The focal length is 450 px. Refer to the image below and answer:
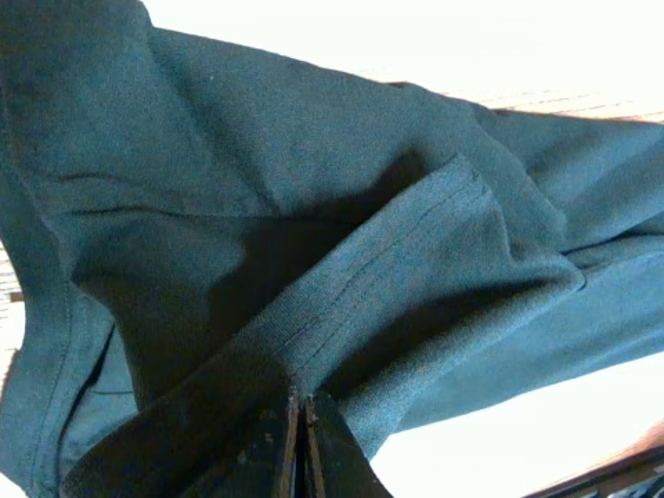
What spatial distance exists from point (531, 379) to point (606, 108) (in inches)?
7.72

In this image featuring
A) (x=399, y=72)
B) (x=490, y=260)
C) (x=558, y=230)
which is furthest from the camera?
(x=558, y=230)

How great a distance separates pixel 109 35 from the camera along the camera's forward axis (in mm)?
149

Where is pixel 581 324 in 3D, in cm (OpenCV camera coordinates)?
(17.9, 5.4, 33.3)

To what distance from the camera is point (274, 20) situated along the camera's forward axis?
17.7 cm

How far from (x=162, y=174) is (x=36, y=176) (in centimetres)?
4.5

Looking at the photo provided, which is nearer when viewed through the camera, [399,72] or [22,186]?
[22,186]

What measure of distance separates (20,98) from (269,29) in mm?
94

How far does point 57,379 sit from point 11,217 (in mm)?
79

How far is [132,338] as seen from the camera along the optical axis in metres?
0.168

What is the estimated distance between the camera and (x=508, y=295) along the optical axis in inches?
9.59

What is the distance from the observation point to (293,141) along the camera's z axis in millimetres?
191

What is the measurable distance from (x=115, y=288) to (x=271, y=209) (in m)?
0.073

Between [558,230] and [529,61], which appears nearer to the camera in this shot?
[529,61]

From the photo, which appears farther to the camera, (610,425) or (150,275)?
(610,425)

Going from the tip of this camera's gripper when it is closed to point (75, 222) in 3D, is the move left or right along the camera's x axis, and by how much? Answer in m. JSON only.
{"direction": "left", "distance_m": 0.092}

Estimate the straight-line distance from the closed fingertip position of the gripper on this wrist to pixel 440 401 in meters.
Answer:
0.244

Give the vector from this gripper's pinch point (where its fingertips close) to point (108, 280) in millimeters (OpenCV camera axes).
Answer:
(-82, -22, 78)

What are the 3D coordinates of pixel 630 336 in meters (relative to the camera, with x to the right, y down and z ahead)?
(0.230, 0.068, 0.361)

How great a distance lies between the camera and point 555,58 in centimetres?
24.0

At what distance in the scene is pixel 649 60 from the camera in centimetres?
26.5

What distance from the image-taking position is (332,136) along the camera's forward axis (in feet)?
0.649

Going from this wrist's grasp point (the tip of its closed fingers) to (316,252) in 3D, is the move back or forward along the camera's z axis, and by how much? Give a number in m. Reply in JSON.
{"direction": "forward", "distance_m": 0.113}

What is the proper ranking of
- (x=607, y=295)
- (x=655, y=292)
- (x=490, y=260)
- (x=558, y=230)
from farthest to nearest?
1. (x=655, y=292)
2. (x=607, y=295)
3. (x=558, y=230)
4. (x=490, y=260)

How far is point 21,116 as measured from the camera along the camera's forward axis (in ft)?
0.482

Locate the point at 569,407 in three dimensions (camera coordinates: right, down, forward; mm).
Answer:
(216, 145, 421)

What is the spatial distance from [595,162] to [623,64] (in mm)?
54
